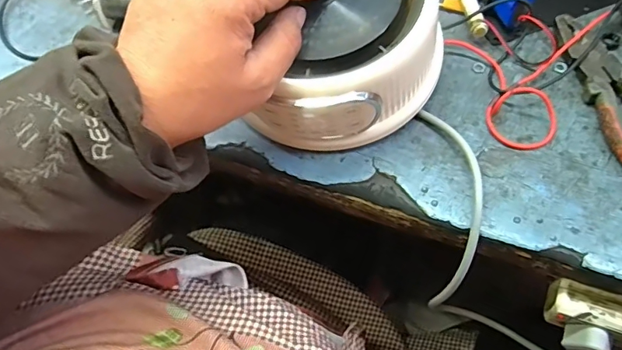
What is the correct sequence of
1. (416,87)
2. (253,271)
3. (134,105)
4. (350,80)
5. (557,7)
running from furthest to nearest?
(253,271) > (557,7) > (416,87) > (350,80) > (134,105)

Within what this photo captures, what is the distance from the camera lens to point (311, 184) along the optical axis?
0.364 m

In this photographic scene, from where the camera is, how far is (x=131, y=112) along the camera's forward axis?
0.255m

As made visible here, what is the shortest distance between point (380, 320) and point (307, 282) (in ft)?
0.323

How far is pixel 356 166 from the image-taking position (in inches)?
14.14

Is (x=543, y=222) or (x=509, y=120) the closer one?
(x=543, y=222)

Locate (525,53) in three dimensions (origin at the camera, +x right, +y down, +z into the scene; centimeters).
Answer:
(18.2, -10.3, 38.8)

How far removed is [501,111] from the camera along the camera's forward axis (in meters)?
0.365

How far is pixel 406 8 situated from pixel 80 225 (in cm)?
23.7

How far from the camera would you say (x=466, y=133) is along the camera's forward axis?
36.1 cm

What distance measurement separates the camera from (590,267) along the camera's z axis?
29.8 cm

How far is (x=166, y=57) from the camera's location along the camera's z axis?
0.268 meters

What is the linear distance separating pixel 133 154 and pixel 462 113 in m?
0.238

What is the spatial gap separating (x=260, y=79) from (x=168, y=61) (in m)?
0.049

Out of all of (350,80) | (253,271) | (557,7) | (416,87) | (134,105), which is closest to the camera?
(134,105)

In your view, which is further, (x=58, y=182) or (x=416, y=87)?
(x=416, y=87)

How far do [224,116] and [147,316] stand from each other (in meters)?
0.152

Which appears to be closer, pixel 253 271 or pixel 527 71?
pixel 527 71

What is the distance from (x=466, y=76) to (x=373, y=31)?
0.114 meters

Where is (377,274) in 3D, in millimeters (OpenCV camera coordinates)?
(147, 214, 1041)

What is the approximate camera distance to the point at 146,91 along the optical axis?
270mm

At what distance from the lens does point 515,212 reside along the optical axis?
1.059 ft

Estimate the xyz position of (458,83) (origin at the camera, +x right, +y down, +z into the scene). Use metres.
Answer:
(0.122, -0.075, 0.385)
